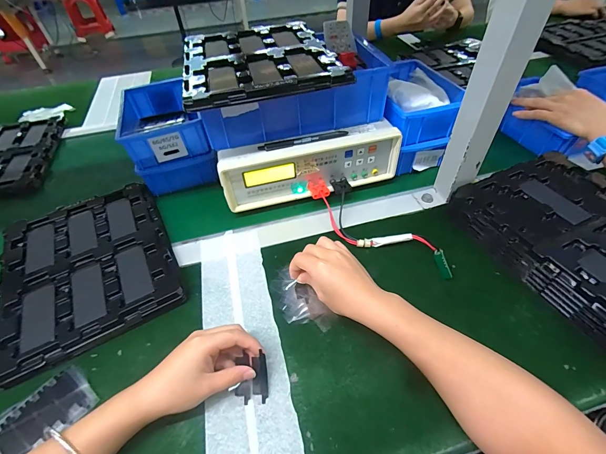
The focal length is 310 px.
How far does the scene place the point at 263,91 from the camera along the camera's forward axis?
1.261ft

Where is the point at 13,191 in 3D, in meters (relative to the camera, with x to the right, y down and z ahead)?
(-0.569, -0.071, 0.608)

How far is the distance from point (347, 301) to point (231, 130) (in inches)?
11.59

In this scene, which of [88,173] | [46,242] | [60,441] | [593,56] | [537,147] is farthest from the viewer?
[593,56]

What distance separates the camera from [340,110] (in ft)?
1.541

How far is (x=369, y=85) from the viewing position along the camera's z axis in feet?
1.478

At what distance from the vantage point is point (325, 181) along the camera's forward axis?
20.29 inches

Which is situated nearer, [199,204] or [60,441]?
[60,441]

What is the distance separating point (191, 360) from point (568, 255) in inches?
17.54

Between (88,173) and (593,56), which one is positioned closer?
(88,173)

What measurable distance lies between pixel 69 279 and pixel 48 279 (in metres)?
0.030

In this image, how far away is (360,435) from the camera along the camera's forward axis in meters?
0.301

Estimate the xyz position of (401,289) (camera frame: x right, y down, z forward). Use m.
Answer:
(0.129, 0.082, 0.404)

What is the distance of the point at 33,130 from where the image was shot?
2.454 ft

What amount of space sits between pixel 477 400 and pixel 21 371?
0.477 meters

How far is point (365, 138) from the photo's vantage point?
1.552 feet

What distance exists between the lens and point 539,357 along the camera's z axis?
341 mm

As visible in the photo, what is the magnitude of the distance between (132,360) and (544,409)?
41.3cm

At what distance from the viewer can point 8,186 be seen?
0.601m

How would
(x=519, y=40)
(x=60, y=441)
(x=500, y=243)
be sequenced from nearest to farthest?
(x=60, y=441)
(x=519, y=40)
(x=500, y=243)

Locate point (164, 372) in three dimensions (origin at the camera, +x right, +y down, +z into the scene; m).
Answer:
(-0.134, 0.141, 0.298)

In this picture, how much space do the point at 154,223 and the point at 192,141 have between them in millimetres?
146
